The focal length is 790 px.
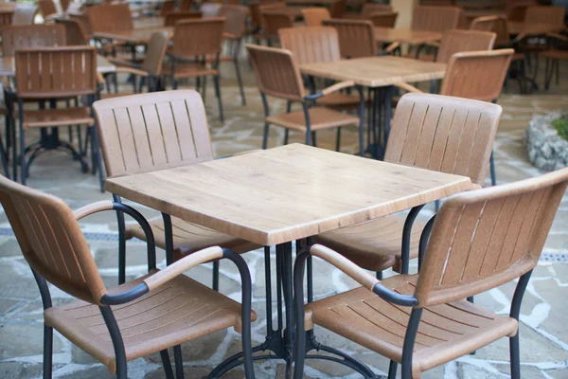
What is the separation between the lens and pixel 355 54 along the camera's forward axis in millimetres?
6434

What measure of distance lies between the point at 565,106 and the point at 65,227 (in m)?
6.58

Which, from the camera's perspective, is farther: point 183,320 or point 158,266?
point 158,266

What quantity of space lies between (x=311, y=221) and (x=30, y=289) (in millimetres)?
1963

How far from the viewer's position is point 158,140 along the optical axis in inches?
122

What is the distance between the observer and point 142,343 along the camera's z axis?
2.07 metres

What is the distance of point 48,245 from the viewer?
6.68 feet

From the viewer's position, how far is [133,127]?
3039mm

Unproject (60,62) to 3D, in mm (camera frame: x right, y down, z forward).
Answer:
(-1321, -751, 4680)

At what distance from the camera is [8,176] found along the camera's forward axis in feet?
17.4

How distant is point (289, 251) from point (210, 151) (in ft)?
2.87

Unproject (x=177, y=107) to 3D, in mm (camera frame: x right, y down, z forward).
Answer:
(-422, -324, 3141)

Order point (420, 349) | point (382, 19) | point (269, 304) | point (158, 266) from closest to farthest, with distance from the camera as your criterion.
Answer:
point (420, 349)
point (269, 304)
point (158, 266)
point (382, 19)

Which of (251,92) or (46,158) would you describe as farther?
(251,92)

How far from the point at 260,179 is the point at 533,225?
85 centimetres

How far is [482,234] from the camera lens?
194cm

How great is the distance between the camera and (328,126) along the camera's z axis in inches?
192

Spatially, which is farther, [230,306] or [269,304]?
[269,304]

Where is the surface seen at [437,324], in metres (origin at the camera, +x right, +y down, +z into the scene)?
(0.42, 0.37, 2.17)

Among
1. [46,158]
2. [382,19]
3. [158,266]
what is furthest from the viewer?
[382,19]

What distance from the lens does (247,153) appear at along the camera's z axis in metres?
2.85

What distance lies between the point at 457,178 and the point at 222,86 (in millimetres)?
6683

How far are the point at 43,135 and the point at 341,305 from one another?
3.99 metres
